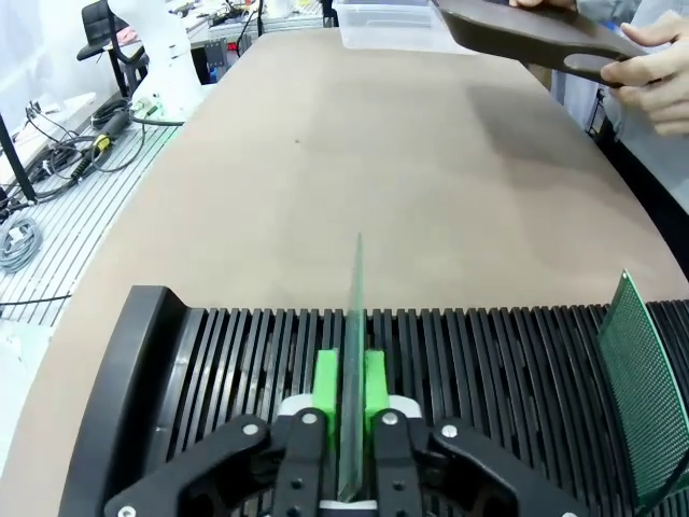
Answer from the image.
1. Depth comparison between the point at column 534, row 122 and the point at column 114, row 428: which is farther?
the point at column 534, row 122
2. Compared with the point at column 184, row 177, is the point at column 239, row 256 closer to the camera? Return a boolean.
true
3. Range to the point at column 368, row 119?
479 mm
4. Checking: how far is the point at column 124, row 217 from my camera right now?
370 mm
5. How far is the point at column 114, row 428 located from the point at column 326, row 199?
271 mm
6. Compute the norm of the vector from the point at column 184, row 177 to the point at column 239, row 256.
164 mm
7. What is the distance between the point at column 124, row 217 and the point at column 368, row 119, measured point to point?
324 mm
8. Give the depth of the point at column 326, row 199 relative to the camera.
367 mm
